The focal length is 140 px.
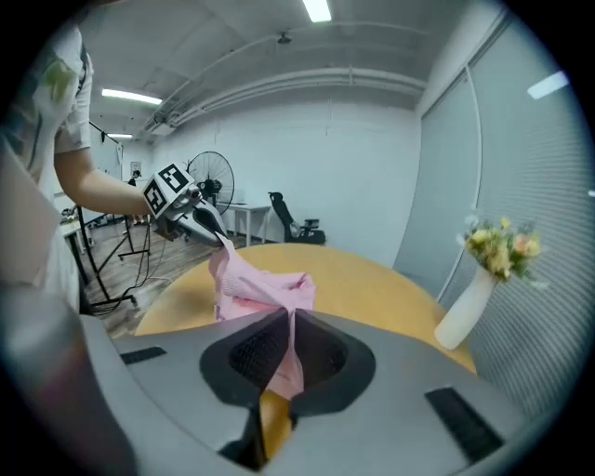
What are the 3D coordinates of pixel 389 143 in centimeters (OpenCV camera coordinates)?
(136.9, -139.0, 154.9)

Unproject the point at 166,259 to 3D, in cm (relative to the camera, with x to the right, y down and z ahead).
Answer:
(-196.5, 30.5, 172.0)

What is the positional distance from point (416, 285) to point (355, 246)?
1.639m

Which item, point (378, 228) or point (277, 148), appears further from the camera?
point (277, 148)

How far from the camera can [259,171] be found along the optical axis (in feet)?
7.795

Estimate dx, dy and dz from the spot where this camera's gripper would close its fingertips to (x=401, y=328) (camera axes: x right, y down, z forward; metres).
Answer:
(0.316, 0.202, 0.198)

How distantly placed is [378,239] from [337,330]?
221.9 centimetres

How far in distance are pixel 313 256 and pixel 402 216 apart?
1.796 m

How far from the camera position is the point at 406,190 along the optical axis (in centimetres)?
158.3

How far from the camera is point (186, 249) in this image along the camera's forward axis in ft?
6.933

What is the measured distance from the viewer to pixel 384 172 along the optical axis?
5.492 ft

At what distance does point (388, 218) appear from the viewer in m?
1.784

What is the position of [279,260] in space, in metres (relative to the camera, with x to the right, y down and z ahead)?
(-0.064, 0.091, 0.611)

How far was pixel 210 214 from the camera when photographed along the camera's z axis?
292 millimetres

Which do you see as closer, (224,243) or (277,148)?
(224,243)

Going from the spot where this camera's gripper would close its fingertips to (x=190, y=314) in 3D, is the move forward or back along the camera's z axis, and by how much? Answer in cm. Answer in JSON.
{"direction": "forward", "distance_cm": 17.4}

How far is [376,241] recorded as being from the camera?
1.936m

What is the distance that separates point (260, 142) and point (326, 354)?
2.923 metres

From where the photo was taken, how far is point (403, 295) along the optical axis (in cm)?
45.0

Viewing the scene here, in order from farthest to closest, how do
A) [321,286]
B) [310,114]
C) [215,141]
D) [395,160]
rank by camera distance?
[215,141] > [310,114] > [395,160] > [321,286]

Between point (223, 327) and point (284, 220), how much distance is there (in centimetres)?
195.6

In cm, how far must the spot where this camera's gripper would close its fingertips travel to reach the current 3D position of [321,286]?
39.6

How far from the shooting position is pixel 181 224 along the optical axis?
22.9cm

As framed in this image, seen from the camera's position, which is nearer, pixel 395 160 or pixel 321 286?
pixel 321 286

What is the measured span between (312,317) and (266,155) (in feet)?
8.949

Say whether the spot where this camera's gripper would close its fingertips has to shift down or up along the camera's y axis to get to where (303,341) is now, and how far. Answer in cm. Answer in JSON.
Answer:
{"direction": "down", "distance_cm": 2.6}

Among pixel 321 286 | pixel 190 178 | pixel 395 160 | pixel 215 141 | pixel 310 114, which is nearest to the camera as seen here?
pixel 190 178
